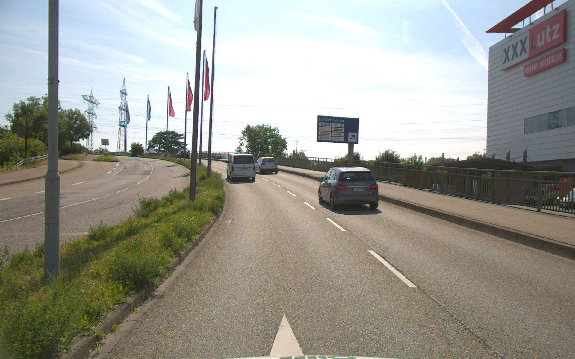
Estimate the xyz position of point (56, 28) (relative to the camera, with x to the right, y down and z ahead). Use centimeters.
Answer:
(-277, -166, 568)

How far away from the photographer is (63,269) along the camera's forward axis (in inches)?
229

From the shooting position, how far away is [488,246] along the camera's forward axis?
32.2 feet

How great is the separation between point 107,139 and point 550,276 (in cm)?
7190

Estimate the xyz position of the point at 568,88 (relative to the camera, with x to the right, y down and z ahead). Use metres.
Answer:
(38.62, -11.75, 67.55)

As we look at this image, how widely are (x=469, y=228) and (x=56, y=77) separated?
35.3ft

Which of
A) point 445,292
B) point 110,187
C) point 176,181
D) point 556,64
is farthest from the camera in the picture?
point 556,64

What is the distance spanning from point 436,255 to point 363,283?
2.73 m

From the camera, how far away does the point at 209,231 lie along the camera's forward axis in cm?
1210

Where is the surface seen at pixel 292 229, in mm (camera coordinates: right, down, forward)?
(-4, 1330, 12793)

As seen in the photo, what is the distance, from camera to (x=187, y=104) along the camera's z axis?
6330cm

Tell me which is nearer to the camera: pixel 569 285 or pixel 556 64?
pixel 569 285

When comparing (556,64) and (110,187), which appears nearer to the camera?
(110,187)

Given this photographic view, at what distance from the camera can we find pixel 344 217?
15.6 m

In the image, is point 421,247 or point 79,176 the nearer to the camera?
point 421,247

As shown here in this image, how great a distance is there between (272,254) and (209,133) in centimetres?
2423

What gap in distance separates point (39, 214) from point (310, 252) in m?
9.43

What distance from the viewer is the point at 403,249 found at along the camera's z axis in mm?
9744

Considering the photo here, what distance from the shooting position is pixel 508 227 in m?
11.4

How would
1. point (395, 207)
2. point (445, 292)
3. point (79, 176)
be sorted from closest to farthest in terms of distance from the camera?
1. point (445, 292)
2. point (395, 207)
3. point (79, 176)

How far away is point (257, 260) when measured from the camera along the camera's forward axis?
27.6ft

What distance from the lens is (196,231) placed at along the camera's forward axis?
10.3m

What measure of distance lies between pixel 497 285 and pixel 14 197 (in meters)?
20.6
